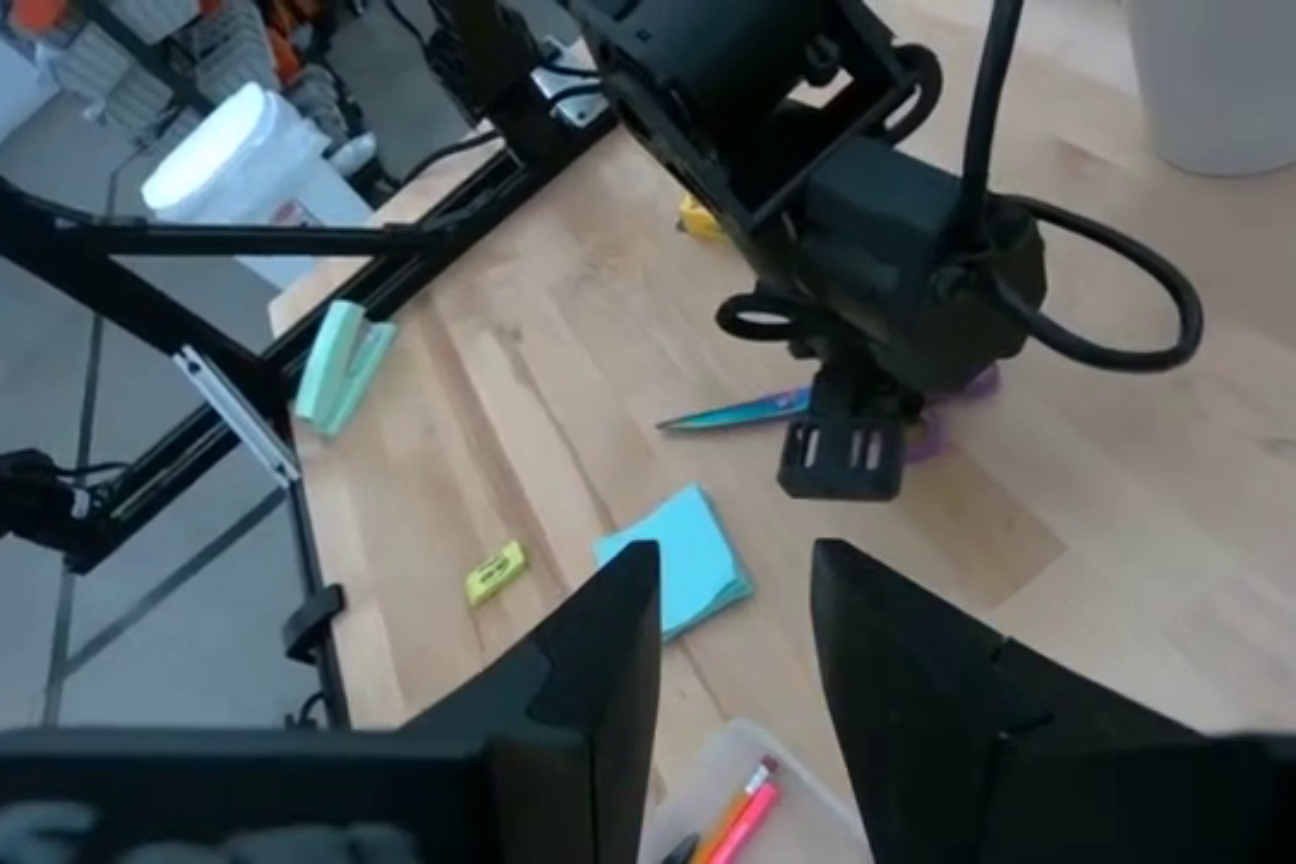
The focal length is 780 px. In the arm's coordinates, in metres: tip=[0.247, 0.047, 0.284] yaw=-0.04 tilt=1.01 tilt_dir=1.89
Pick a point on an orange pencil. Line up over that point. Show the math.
Orange pencil: at (769, 764)
Spot straight below the gripper: (1020, 801)
Offset right in the image: about -0.109 m
Offset up in the image: about 0.022 m
Image right, in the arm's axes = (cos(yaw), sin(yaw)) = (cos(-0.04), sin(-0.04)) = (0.999, -0.040)
Image up, in the arm's axes = (-sin(yaw), cos(yaw)) = (0.040, 0.999)
Move = offset right * image right + offset up * image up = -0.109 * (0.999, -0.040) + 0.022 * (0.040, 0.999) = (-0.108, 0.026) m
New position = tip + move = (0.247, 0.047) + (-0.108, 0.026) = (0.139, 0.073) m
Length of the move = sqrt((-0.108)^2 + 0.026^2) = 0.111 m
Lined up before the move (within 0.02 m)? 0.111 >= 0.02, so no
